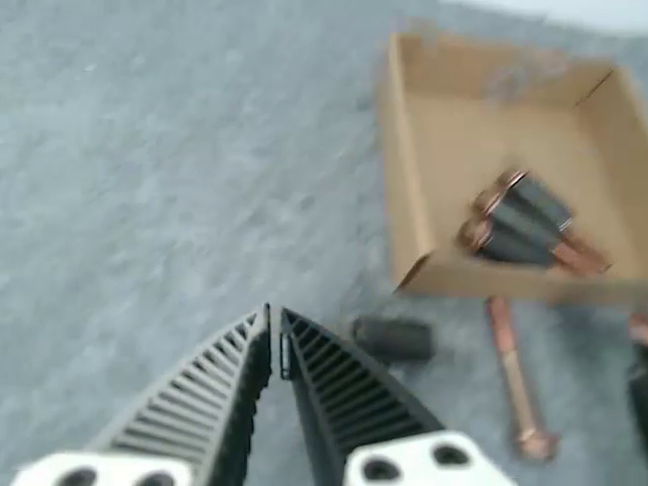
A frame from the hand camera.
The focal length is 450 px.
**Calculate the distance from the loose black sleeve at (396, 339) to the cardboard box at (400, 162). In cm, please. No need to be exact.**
8 centimetres

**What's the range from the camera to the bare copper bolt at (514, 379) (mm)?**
187 millimetres

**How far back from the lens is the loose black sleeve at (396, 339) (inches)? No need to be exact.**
7 inches

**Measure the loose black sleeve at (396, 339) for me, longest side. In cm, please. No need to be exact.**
3 centimetres

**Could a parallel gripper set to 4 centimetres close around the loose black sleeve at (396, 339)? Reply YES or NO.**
YES

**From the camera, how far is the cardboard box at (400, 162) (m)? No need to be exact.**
0.20 metres

